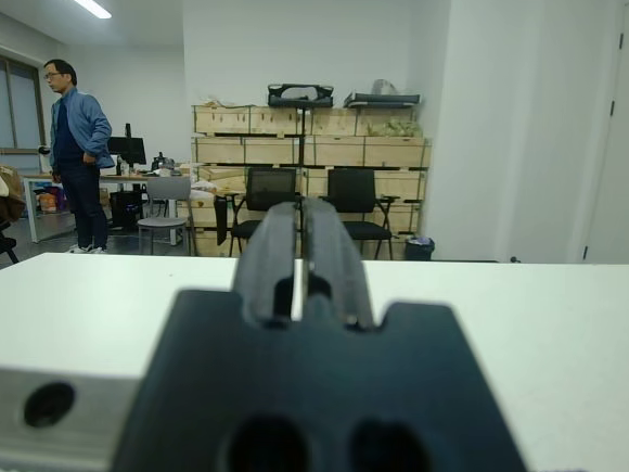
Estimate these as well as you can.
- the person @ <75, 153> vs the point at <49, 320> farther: the person @ <75, 153>
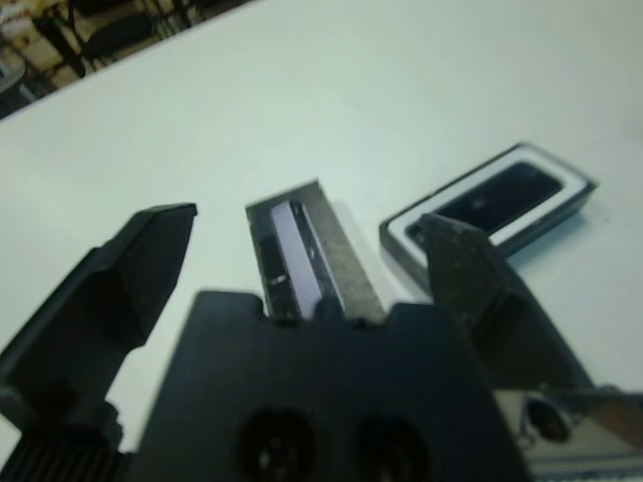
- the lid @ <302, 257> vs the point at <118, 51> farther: the point at <118, 51>
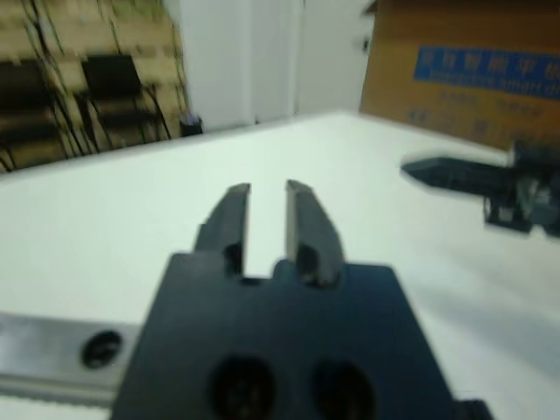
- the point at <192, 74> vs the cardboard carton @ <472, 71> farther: the point at <192, 74>
